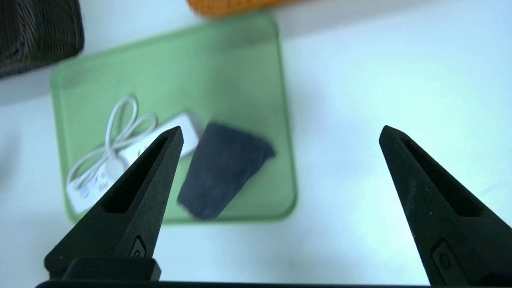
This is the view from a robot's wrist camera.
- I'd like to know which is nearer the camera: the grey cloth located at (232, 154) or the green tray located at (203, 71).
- the grey cloth
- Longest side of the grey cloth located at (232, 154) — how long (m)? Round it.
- 0.12 metres
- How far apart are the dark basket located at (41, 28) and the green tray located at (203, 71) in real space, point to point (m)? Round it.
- 0.21 metres
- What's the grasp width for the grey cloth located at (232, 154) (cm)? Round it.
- 7 centimetres
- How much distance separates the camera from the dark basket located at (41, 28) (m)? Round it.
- 0.33 metres
